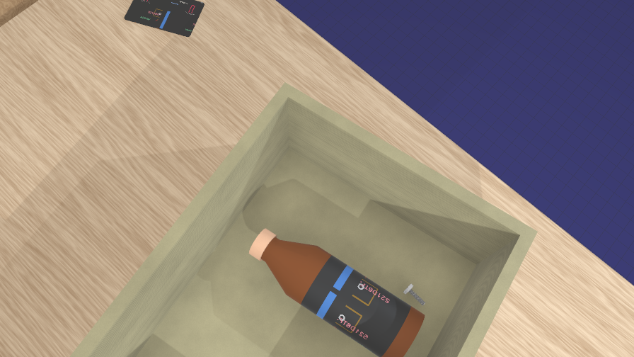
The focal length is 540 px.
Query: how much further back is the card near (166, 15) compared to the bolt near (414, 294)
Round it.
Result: The gap is 5 in.
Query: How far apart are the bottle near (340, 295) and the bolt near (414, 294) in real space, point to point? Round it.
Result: ~4 in
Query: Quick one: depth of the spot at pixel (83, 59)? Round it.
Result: Maybe 25 in.
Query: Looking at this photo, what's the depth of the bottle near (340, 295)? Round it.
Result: 19 in from the camera.
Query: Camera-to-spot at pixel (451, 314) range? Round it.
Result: Somewhere near 21 in.
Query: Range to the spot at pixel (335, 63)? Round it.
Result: That's 26 in.
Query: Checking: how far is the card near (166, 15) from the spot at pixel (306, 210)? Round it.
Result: roughly 12 in
